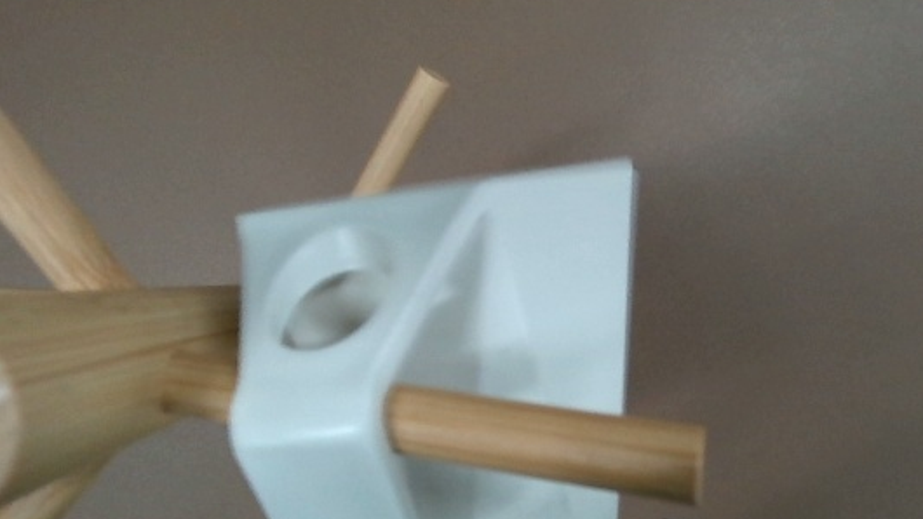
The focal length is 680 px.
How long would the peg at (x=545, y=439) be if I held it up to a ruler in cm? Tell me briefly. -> It measures roughly 4.2 centimeters.
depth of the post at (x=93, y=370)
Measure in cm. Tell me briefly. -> Around 8.2 centimeters.
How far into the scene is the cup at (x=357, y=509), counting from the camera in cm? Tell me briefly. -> The depth is 9.8 centimeters.
